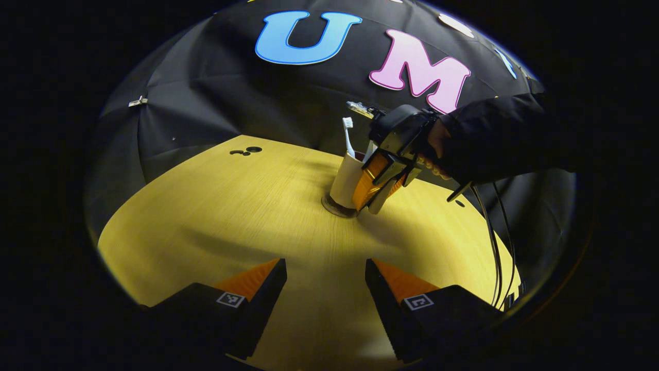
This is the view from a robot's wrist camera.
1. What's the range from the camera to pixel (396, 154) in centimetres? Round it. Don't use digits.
Twenty centimetres.
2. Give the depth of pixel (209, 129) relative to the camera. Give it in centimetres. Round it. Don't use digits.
Forty-five centimetres.
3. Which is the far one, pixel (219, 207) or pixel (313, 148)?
Pixel (313, 148).
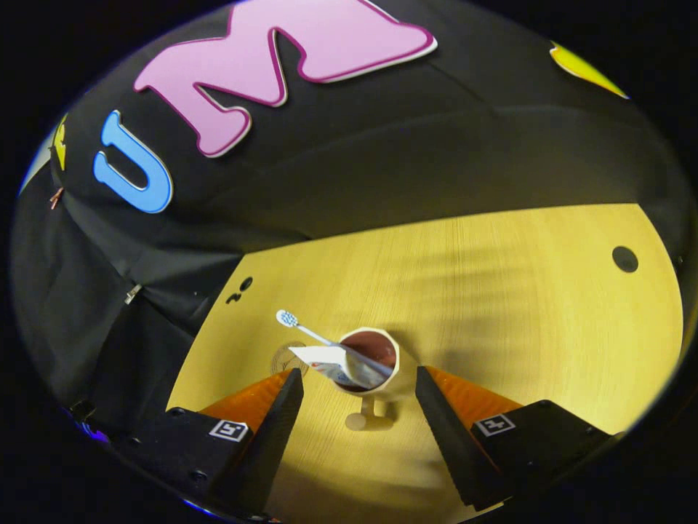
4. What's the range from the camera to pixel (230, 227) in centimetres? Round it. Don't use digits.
Fifty-three centimetres.
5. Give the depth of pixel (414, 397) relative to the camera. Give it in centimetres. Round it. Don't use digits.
Twenty-three centimetres.
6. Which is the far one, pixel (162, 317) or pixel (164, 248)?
Pixel (162, 317).
